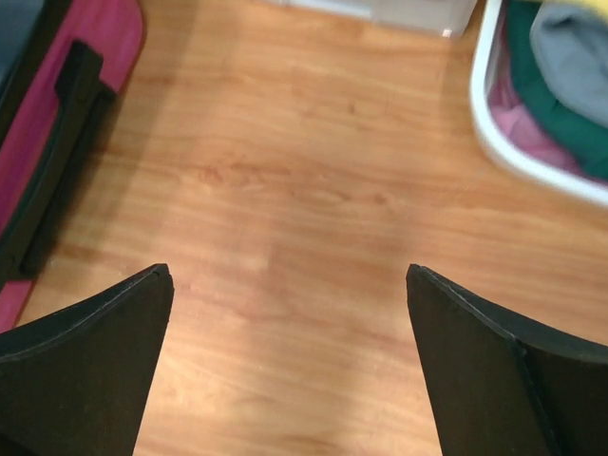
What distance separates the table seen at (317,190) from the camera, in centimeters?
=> 35.1
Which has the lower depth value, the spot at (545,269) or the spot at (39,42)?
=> spot at (39,42)
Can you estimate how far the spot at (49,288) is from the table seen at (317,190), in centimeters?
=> 26.2
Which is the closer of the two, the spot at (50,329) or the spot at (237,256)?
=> spot at (50,329)
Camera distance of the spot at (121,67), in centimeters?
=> 36.1
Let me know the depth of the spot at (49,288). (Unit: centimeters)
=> 36.6
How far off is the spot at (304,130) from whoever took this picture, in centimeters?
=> 35.9
